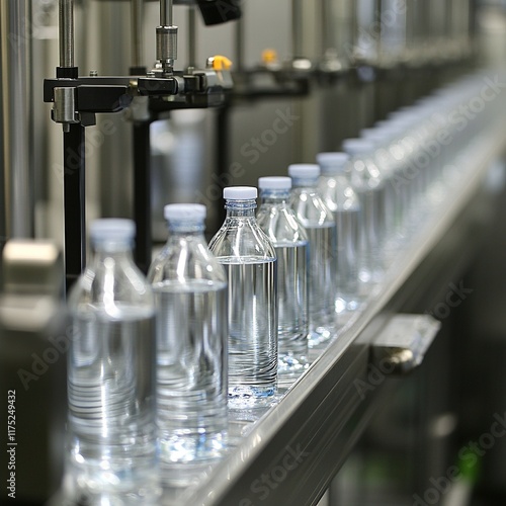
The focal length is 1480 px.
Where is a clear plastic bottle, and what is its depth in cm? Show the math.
Pixel: (111, 373)
Edges: (111, 220), (113, 503)
Size in the image = sqrt((113 - 111)**2 + (503 - 220)**2) = 283 px
Real size ~ 20.1 cm
Distance = focal length * real size / size in the image = 1480 * 20.1 / 283 = 105.1 cm
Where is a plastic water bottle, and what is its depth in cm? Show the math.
Pixel: (190, 343)
Edges: (186, 205), (188, 477)
Size in the image = sqrt((188 - 186)**2 + (477 - 205)**2) = 272 px
Real size ~ 20.5 cm
Distance = focal length * real size / size in the image = 1480 * 20.5 / 272 = 111.5 cm
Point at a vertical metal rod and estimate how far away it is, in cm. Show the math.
Pixel: (74, 202)
Edges: (68, 289), (74, 123)
Size in the image = sqrt((74 - 68)**2 + (289 - 123)**2) = 166 px
Real size ~ 14.0 cm
Distance = focal length * real size / size in the image = 1480 * 14.0 / 166 = 124.8 cm
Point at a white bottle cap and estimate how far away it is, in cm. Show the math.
Pixel: (112, 230)
Edges: (90, 230), (135, 229)
Size in the image = sqrt((135 - 90)**2 + (230 - 229)**2) = 45 px
Real size ~ 3.1 cm
Distance = focal length * real size / size in the image = 1480 * 3.1 / 45 = 102.0 cm
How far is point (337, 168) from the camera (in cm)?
168.6
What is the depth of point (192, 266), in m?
1.116
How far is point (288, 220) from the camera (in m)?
1.373
